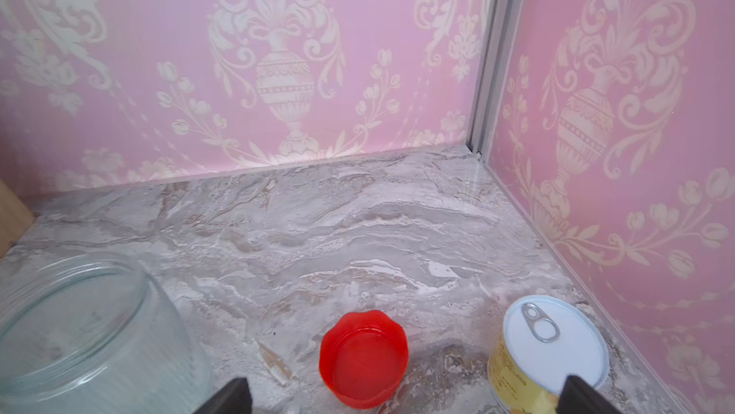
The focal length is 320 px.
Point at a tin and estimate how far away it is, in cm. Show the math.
Location: (557, 342)
Edge pixels: (498, 397), (587, 317)
Span in the image = sqrt((587 - 498)^2 + (397 - 317)^2) = 120 px
Actual span: about 9.2 cm
Depth = focal length * actual span / span in the image = 320 * 9.2 / 120 = 24.5 cm
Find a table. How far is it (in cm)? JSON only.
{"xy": [340, 232], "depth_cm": 40.4}
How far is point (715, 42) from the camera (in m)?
0.25
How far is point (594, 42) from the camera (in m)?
0.35
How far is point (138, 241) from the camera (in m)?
0.39
